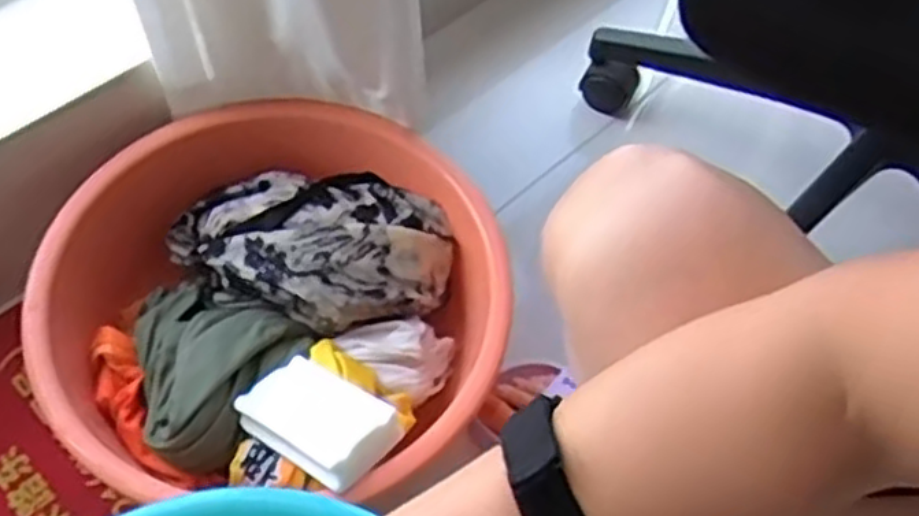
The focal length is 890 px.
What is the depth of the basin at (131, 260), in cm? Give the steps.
Edges: (20, 310), (513, 310)
True size: about 40.4 cm
Apparent size = 513 - 20 = 493 px
Distance from the camera = focal length * true size / apparent size = 890 * 40.4 / 493 = 72.9 cm
